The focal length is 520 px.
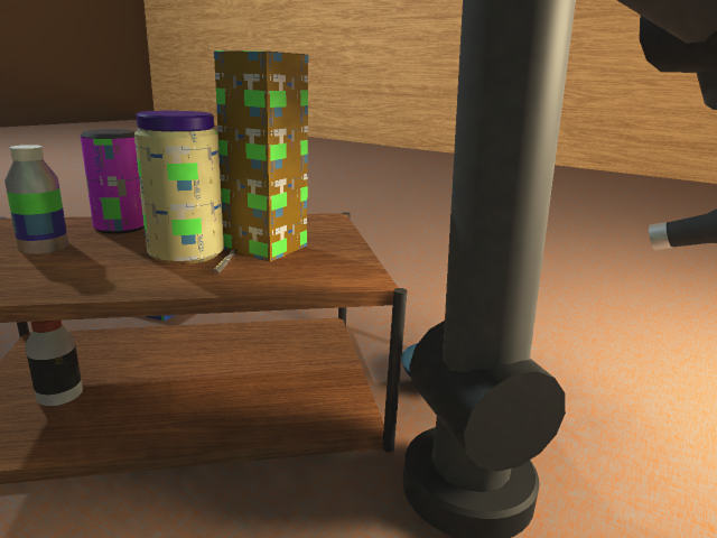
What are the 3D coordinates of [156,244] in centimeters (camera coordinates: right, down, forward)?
(-21.4, -2.5, 54.2)

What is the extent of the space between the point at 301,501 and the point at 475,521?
162 millimetres

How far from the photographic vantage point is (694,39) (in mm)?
430

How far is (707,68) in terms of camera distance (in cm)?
45.2

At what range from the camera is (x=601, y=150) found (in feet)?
8.076

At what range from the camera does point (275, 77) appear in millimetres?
513

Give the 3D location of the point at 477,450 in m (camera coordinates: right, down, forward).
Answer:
(0.098, 0.149, 0.430)

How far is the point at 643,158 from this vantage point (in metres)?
2.377

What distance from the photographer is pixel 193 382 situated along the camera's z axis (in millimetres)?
649

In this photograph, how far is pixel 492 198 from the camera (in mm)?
381

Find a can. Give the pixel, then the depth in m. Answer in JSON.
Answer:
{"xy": [112, 179], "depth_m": 0.616}

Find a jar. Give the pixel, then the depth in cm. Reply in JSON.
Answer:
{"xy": [179, 185], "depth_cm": 51.7}

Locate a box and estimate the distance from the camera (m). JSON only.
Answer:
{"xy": [262, 150], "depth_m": 0.530}

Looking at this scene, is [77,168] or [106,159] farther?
[77,168]

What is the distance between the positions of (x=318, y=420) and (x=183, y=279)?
0.222 metres

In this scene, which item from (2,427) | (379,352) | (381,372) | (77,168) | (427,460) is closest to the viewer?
(427,460)

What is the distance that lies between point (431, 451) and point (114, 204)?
466mm

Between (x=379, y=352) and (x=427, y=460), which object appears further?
(x=379, y=352)

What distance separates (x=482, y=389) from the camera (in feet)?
1.366

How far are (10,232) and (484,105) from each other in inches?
23.13

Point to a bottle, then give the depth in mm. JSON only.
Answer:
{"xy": [35, 202], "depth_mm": 545}
